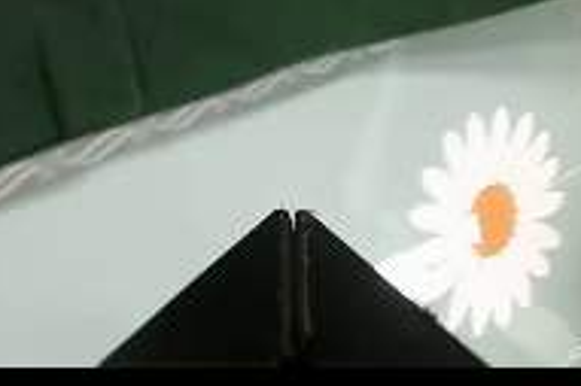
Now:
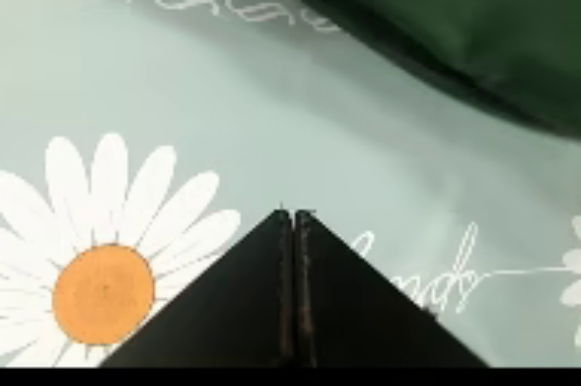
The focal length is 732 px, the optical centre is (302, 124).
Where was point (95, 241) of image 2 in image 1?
out of view
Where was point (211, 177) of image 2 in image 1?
out of view
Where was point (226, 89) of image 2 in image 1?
out of view
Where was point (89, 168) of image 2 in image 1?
out of view
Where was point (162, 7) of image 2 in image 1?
out of view
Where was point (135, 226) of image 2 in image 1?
out of view
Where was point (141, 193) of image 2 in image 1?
out of view
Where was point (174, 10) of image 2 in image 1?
out of view
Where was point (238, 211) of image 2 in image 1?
out of view
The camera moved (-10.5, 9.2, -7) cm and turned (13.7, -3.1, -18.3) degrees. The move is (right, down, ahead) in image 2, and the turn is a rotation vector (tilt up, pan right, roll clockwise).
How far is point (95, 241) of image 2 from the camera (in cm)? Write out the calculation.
Match in image 1: out of view, so can't triangulate
Estimated depth ≈ 26.7 cm
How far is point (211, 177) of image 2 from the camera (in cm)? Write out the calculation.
Match in image 1: out of view, so can't triangulate
Estimated depth ≈ 29.1 cm
